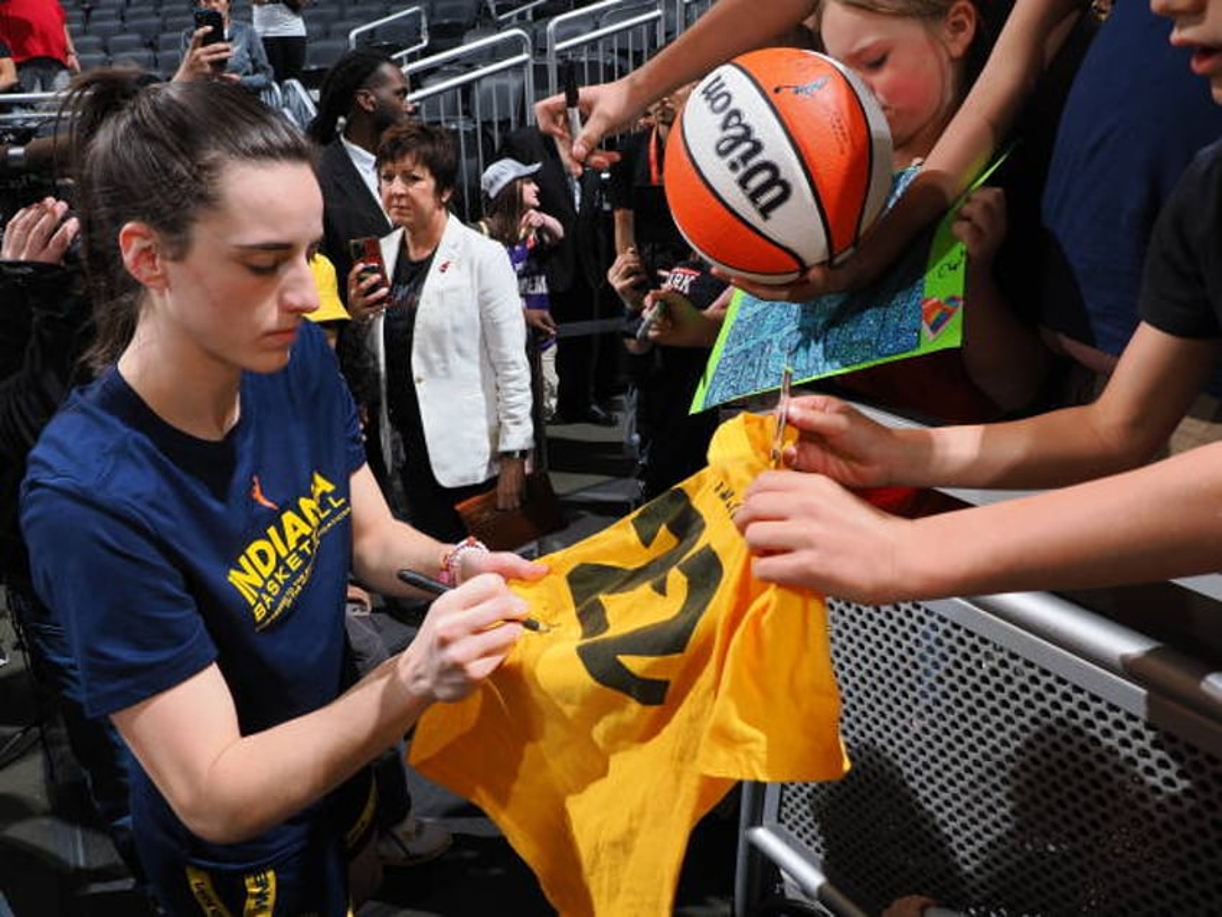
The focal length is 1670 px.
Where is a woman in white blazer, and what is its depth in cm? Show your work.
Location: (441, 339)
Endpoints: (412, 123), (464, 535)
Size in the image = sqrt((464 - 412)^2 + (535 - 123)^2) = 415 px
Physical size ≈ 81.2 cm
Distance = focal length * physical size / size in the image = 1670 * 81.2 / 415 = 326.8 cm
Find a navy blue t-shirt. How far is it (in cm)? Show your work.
Location: (203, 561)
Endpoints: (195, 860), (247, 375)
Size in the image = sqrt((247 - 195)^2 + (860 - 375)^2) = 488 px
Physical size ≈ 52.2 cm
Distance = focal length * physical size / size in the image = 1670 * 52.2 / 488 = 178.6 cm
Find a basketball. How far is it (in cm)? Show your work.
Location: (778, 163)
Endpoints: (709, 258), (845, 68)
Size in the image = sqrt((845 - 709)^2 + (258 - 68)^2) = 234 px
Physical size ≈ 23.8 cm
Distance = focal length * physical size / size in the image = 1670 * 23.8 / 234 = 169.9 cm
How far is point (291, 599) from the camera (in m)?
1.862
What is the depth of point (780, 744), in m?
1.562
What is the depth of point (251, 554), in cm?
182.3
